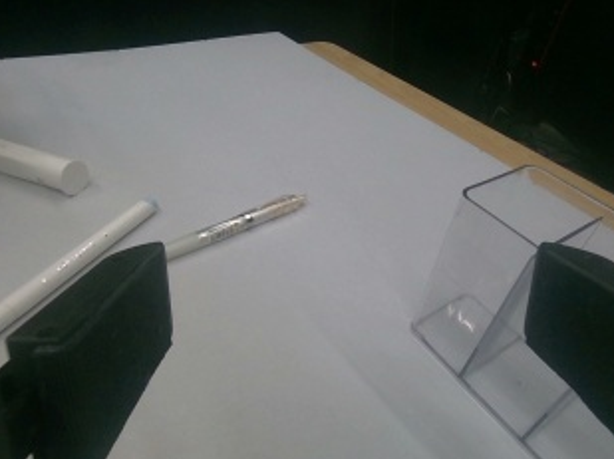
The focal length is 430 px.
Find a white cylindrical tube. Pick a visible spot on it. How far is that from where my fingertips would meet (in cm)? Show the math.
Where the fingertips would meet: at (336, 259), depth ≈ 11.2 cm
White cylindrical tube: at (34, 165), depth ≈ 31.7 cm
Forward = object depth - fingertip depth = 31.7 - 11.2 = 20.5 cm
Right of the fingertips ≈ -20.6 cm
Down from the fingertips ≈ -5.7 cm
Distance = √(forward² + right² + down²) = √(20.5² + (-20.6)² + (-5.7)²) = 29.6 cm
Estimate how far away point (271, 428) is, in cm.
21.0
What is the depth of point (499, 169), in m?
0.42
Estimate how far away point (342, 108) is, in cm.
49.6
